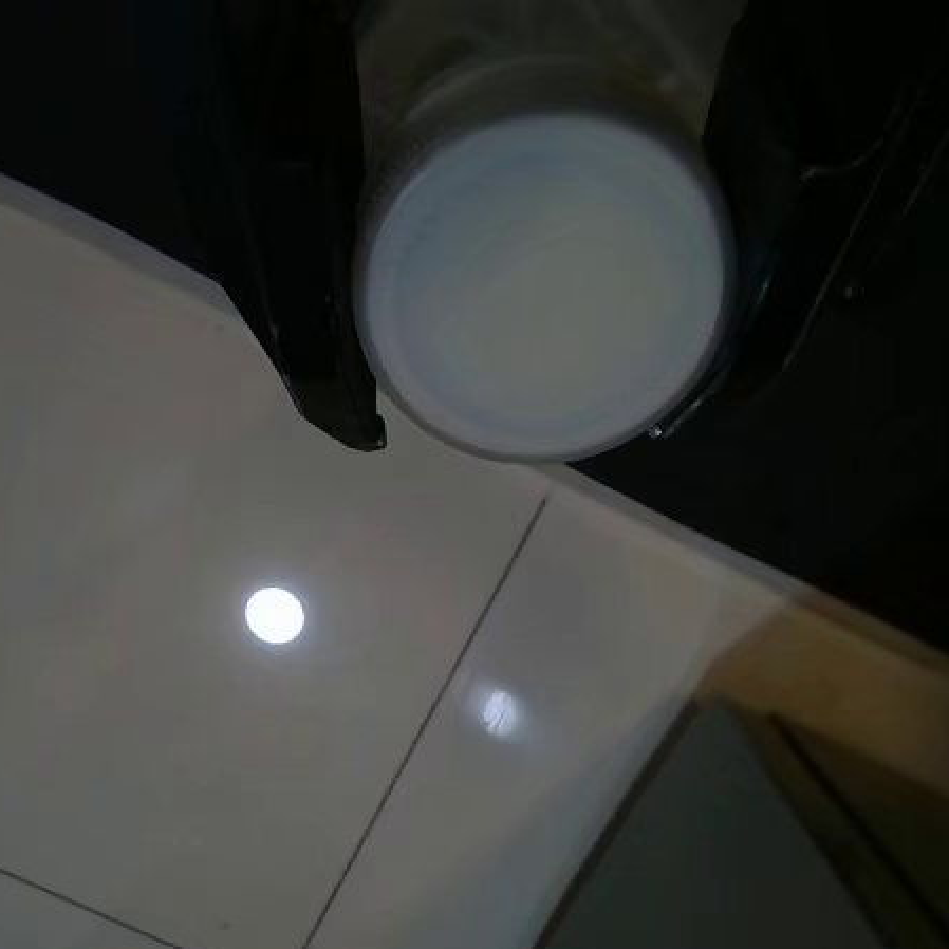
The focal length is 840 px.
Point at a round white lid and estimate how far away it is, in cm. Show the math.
Pixel: (544, 263)
Endpoints: (359, 276), (727, 294)
Size in the image = √((727 - 359)² + (294 - 276)²) = 368 px
Actual size ≈ 3.2 cm
Depth = focal length × actual size / size in the image = 840 × 3.2 / 368 = 7.3 cm
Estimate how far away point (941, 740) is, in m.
0.813
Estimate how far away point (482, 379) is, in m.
0.079
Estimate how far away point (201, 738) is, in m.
0.809
